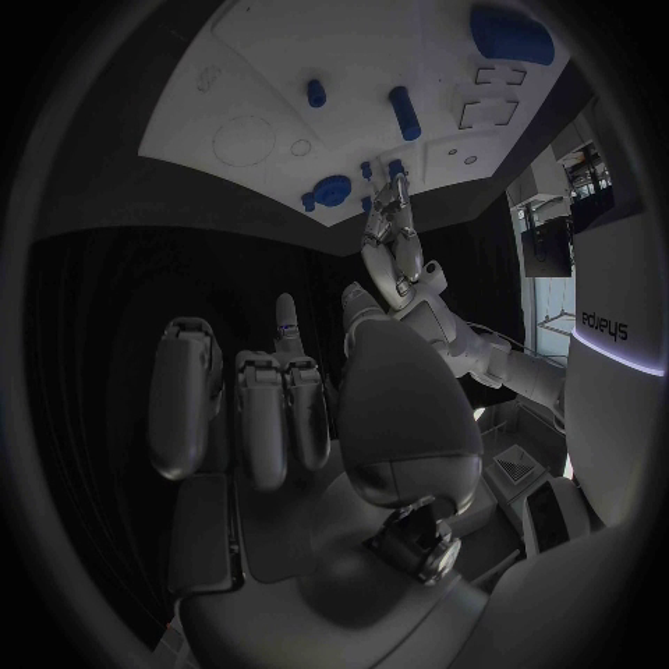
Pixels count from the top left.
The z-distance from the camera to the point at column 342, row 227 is 47.1 cm.
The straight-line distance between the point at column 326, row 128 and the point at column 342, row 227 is 34.7 cm.
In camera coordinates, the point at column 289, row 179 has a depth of 21.5 cm.
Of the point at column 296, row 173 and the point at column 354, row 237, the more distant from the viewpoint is the point at column 354, row 237.
